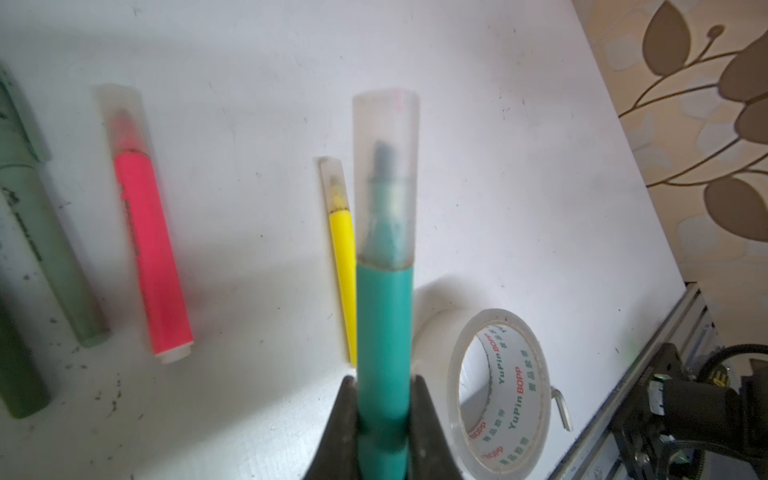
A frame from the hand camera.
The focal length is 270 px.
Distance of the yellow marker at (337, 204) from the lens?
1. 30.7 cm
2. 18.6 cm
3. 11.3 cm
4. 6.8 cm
2
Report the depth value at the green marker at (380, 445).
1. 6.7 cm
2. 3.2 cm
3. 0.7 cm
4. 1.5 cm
1
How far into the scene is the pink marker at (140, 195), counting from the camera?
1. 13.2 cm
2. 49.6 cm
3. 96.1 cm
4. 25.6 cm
1
